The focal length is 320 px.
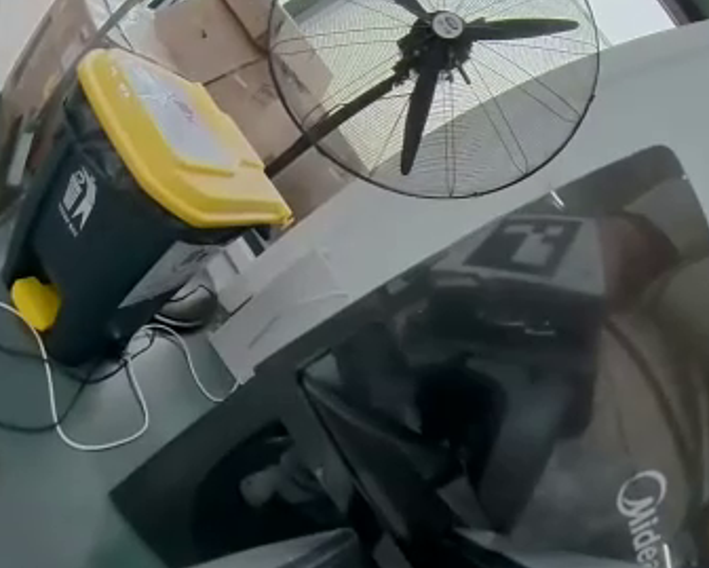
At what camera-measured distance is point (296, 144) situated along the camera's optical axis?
2.872ft

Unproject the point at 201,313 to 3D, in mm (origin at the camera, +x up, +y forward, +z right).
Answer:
(-80, 1051, -516)

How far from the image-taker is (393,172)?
0.811 m

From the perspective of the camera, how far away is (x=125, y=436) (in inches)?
23.96

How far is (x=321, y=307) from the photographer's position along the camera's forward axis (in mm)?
919

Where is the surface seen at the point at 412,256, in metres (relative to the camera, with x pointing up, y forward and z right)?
(0.092, 1.040, 0.184)

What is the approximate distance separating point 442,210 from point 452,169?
0.243m

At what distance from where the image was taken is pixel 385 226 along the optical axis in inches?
41.88

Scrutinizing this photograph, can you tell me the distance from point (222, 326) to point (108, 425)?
481 millimetres

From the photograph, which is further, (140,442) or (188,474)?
(140,442)

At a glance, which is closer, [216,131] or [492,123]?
[216,131]

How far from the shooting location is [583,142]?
2.980ft

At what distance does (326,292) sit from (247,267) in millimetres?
420

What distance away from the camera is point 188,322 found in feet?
3.210

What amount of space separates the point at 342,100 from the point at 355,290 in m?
0.565

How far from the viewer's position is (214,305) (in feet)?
3.707

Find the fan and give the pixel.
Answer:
[444, 30]

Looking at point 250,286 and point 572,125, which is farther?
point 250,286
